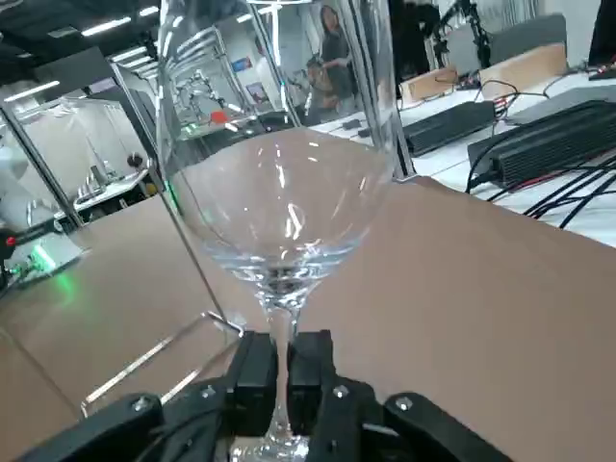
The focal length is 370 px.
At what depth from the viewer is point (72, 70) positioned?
248.92 inches

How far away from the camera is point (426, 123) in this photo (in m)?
0.952

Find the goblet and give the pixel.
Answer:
[283,221]

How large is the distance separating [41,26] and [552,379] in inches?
271.33

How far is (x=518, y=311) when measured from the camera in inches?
14.33

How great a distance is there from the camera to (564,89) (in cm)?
95.3

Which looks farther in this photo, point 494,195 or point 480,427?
point 494,195

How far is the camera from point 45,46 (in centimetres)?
576.0

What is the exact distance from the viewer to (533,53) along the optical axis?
1.140 metres

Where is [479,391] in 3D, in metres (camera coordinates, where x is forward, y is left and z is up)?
(0.302, -0.138, -0.128)

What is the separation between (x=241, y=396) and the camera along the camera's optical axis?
0.374 ft

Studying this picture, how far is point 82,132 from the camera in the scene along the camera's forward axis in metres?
3.807

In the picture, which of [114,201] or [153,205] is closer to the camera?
[153,205]

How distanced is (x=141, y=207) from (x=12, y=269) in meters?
0.614

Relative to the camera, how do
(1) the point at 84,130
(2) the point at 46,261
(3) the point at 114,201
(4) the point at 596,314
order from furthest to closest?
(1) the point at 84,130 → (3) the point at 114,201 → (2) the point at 46,261 → (4) the point at 596,314

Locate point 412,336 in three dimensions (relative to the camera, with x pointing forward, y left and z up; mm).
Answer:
(385, -105, -105)

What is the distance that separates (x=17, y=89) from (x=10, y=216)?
6654 millimetres

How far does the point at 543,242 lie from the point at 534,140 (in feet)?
0.795
